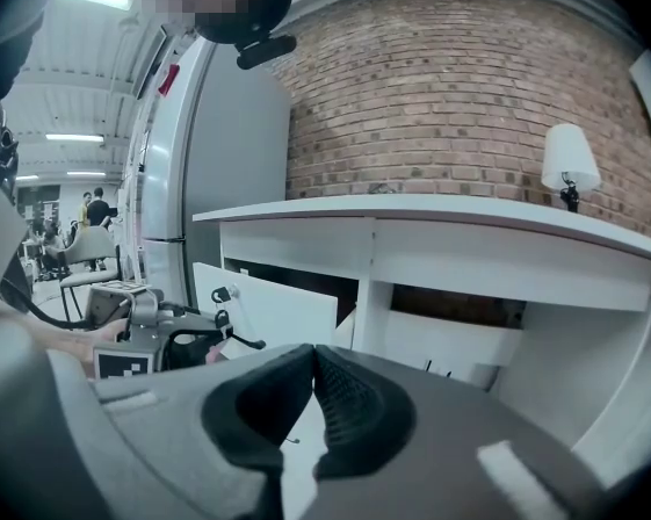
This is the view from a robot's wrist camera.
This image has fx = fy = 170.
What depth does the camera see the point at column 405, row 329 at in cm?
61.4 cm.
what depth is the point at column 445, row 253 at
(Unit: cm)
17.8 cm.
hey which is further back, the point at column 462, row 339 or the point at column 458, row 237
The point at column 462, row 339.
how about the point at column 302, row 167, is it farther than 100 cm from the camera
No.
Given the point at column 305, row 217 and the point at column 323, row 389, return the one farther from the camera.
The point at column 305, row 217.
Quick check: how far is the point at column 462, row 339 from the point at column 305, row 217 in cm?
68.2 cm.
